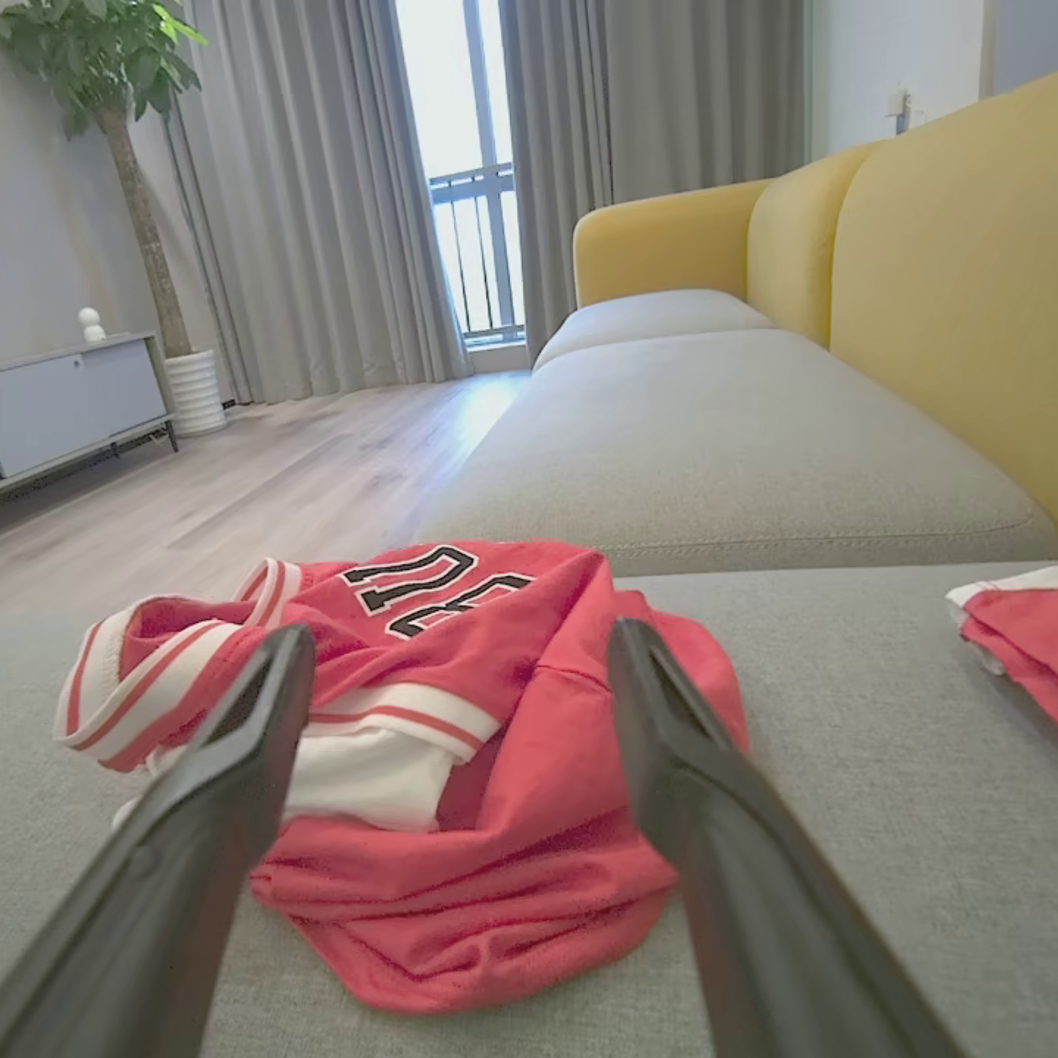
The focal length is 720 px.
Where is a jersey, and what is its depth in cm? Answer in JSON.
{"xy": [466, 876], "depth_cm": 21.2}
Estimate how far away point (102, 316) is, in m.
3.130
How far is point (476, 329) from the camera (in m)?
3.797
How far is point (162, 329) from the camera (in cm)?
339.2
